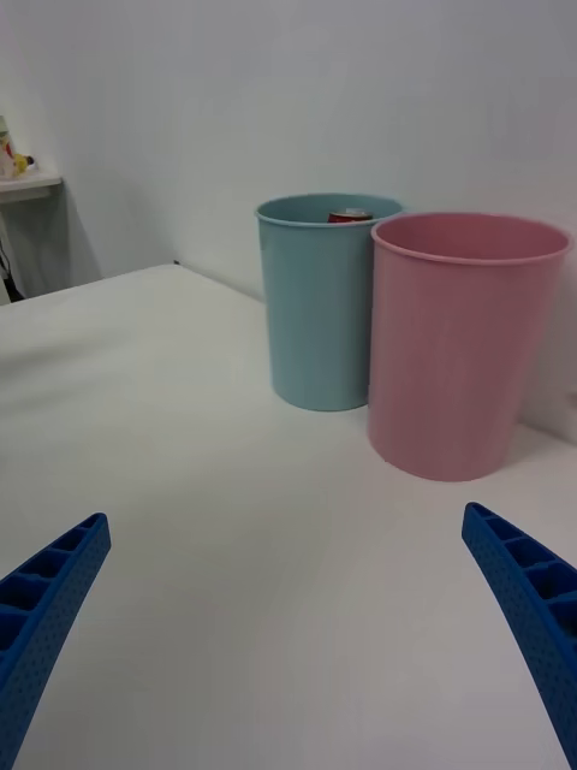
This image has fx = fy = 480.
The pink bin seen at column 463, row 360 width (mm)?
142
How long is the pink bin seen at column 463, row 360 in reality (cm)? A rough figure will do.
26
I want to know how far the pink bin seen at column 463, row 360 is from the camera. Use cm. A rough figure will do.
39
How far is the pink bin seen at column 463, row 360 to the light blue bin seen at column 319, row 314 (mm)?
165
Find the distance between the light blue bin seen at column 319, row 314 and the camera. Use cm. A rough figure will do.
50
